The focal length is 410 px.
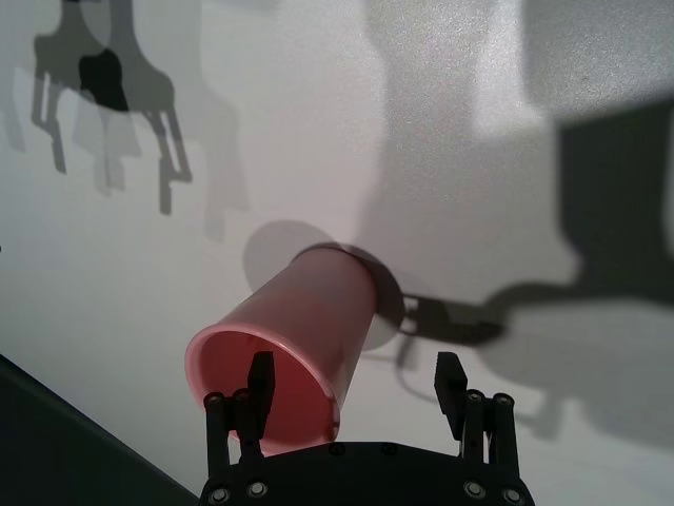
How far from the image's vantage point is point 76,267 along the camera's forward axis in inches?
12.19

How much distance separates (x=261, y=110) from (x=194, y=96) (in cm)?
3.9

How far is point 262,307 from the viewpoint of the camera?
0.16 metres

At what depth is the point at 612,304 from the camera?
6.99 inches

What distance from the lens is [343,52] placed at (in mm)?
173

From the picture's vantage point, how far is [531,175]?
167mm

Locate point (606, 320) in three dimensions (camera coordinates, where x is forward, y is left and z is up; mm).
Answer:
(182, -121, -30)

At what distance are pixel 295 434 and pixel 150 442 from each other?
0.29m

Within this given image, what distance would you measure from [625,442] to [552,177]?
144 mm

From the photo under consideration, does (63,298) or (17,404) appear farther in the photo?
(17,404)

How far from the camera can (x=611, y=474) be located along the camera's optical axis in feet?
0.71

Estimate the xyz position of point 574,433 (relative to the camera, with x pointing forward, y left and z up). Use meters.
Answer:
(0.213, -0.126, -0.095)

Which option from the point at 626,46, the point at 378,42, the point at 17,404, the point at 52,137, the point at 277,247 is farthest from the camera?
the point at 17,404

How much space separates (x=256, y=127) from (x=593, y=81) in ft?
0.47

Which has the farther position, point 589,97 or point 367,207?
point 367,207

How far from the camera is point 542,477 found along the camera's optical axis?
0.23 metres

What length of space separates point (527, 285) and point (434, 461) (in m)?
0.11

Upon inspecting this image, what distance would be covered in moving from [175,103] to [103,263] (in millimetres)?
143

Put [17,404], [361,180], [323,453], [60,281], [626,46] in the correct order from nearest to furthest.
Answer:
1. [323,453]
2. [626,46]
3. [361,180]
4. [60,281]
5. [17,404]

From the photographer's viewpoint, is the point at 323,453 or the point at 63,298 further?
the point at 63,298

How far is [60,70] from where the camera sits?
232mm

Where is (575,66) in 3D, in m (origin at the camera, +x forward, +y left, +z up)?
(0.146, -0.086, 0.066)

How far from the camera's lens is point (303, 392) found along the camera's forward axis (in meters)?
0.19
